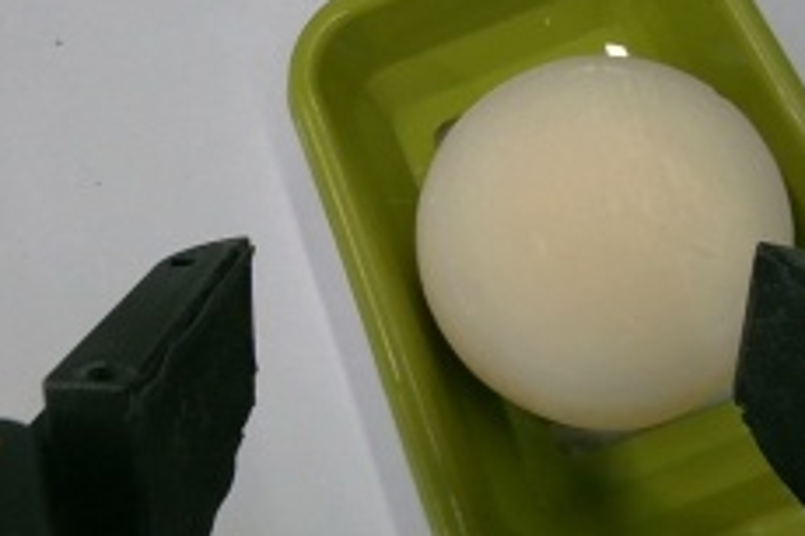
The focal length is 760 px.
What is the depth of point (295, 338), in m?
0.176
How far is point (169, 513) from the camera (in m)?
0.071
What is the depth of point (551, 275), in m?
0.125
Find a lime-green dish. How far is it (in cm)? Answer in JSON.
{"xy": [586, 534], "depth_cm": 14.0}
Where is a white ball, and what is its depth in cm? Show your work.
Pixel: (600, 201)
Endpoints: (526, 409), (664, 68)
Span in the image = sqrt((664 - 526)**2 + (409 - 68)**2) = 368 px
True span ~ 6.5 cm
Depth = focal length * true span / span in the image = 760 * 6.5 / 368 = 13.4 cm
